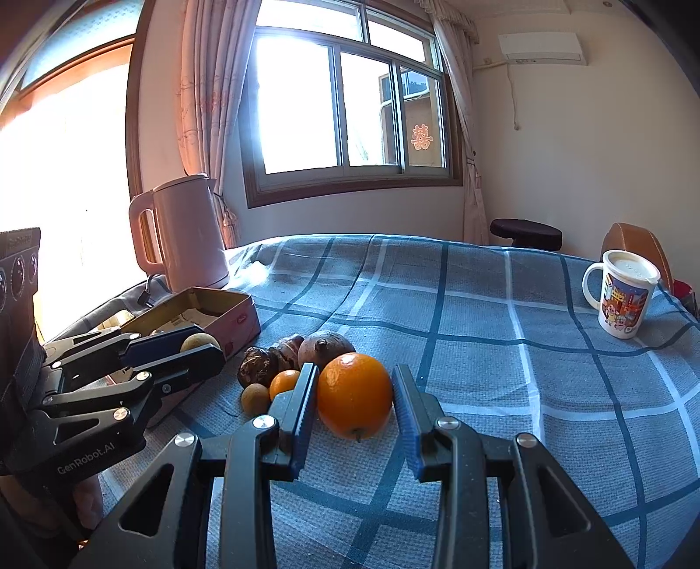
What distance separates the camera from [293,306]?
37.7cm

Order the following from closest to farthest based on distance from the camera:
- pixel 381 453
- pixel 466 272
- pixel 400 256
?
pixel 381 453, pixel 466 272, pixel 400 256

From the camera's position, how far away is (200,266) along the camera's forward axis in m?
0.441

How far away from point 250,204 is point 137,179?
569 millimetres

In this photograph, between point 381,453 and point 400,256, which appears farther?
point 400,256

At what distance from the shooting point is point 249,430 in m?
0.071

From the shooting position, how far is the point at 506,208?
2.067 meters

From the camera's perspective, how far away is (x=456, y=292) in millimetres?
365

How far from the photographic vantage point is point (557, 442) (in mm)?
136

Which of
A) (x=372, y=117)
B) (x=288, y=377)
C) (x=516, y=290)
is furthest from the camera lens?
(x=372, y=117)

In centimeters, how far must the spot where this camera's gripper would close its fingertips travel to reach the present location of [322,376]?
2.2

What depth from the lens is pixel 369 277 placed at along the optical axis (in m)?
0.421

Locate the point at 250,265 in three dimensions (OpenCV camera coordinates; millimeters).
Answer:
(-207, -72, 514)

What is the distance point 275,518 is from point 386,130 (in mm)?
1994

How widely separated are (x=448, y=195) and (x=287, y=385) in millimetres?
2212

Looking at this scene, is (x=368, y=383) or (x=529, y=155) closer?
(x=368, y=383)

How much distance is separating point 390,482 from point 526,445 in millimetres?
113

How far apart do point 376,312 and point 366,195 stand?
1361 millimetres

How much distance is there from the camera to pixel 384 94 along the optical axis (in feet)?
4.783

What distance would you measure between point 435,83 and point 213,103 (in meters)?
1.860

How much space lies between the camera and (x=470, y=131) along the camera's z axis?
1804mm

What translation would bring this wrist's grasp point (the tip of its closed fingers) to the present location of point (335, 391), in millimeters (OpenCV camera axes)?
(-8, 0, -25)

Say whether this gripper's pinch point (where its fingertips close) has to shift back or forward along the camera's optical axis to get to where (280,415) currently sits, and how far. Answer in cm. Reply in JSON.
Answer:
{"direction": "back", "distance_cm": 4.7}

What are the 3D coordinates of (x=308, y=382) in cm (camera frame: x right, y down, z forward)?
(-1.8, 3.3, 10.4)

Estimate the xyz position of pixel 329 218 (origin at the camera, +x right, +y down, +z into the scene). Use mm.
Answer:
(-130, -455, 1429)

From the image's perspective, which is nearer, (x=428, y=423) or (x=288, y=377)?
(x=428, y=423)

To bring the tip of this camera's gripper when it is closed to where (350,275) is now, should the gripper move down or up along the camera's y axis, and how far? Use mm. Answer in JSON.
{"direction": "up", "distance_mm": 78}
